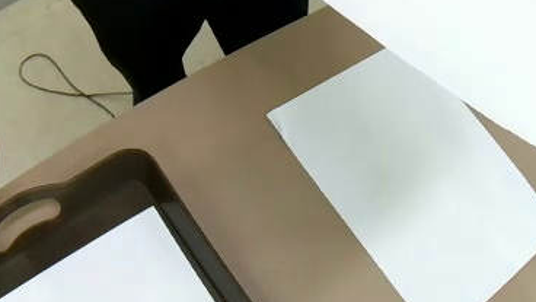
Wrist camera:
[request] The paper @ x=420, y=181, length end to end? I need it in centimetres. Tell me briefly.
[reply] Maybe 29.3 cm.
